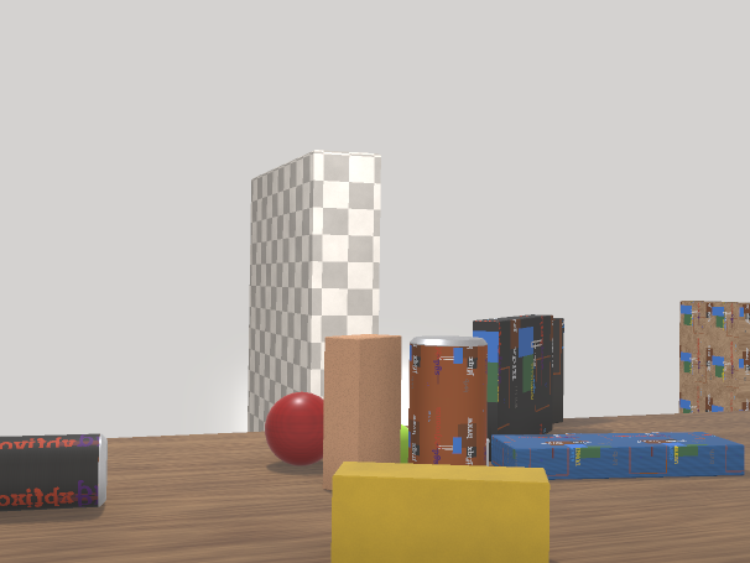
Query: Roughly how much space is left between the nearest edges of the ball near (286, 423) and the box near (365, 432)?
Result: approximately 4.4 cm
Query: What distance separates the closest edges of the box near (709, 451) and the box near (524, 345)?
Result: approximately 0.9 cm
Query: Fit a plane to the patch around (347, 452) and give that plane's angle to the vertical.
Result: approximately 0°
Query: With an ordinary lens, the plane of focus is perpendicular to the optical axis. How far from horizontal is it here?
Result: approximately 90°
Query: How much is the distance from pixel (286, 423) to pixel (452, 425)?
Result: approximately 15.7 cm
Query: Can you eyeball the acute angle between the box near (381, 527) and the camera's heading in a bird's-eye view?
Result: approximately 84°
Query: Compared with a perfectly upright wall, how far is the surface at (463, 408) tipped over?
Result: approximately 0°
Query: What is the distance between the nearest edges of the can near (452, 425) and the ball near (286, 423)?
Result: approximately 7.8 cm
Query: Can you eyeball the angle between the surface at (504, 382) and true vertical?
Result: approximately 0°
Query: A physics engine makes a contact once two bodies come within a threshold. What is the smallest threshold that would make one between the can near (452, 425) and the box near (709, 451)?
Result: approximately 2.7 cm
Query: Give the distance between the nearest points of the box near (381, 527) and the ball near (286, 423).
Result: approximately 23.4 cm
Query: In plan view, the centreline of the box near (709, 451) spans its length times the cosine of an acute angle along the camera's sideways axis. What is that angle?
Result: approximately 9°
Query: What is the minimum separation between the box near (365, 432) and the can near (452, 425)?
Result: approximately 0.7 cm
